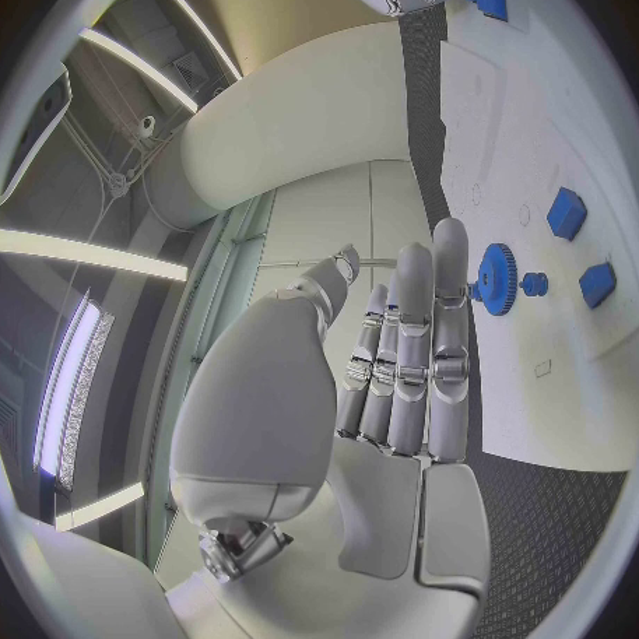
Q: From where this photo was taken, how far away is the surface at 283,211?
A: 5ft
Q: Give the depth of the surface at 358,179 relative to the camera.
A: 5ft
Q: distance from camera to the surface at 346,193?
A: 5ft
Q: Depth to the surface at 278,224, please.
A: 5ft
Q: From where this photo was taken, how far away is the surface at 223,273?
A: 7ft
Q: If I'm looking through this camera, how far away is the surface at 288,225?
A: 5ft
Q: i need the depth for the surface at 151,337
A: 5ft
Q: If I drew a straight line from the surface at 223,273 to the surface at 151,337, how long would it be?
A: 3ft
